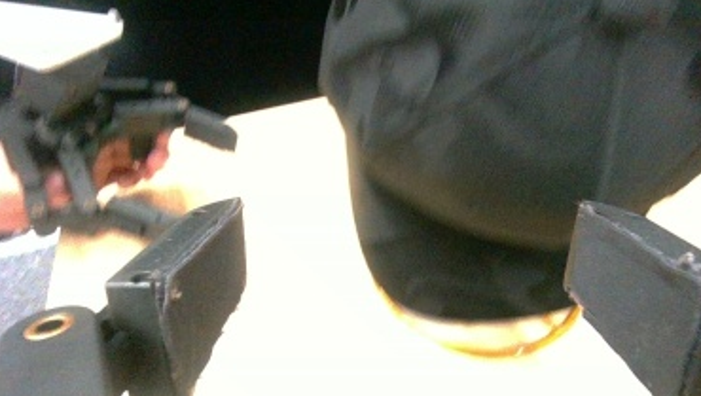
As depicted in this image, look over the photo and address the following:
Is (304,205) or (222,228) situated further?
(304,205)

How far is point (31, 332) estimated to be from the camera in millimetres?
59

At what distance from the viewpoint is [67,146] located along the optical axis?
0.817 ft

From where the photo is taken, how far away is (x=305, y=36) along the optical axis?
114.9cm

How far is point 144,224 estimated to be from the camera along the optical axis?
0.236 m

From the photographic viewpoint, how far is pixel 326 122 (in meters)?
0.459

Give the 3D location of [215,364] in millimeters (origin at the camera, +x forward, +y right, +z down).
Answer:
(255, -84, 103)

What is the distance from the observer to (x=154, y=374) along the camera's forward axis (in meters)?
0.066

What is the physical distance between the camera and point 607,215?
82 mm

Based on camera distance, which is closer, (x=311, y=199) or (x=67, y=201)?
(x=67, y=201)

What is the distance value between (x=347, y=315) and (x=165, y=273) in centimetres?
22.6

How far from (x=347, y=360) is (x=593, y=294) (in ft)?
0.641

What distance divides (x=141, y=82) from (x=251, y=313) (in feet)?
0.618

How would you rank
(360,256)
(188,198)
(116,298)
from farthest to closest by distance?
(188,198) → (360,256) → (116,298)

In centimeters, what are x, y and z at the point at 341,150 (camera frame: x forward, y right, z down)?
(42.1, -0.8, -4.8)

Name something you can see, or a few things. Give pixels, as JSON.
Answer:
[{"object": "gold ring", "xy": [495, 334]}, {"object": "cap", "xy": [552, 99]}]

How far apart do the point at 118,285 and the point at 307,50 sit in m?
1.200

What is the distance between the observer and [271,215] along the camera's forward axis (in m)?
0.352
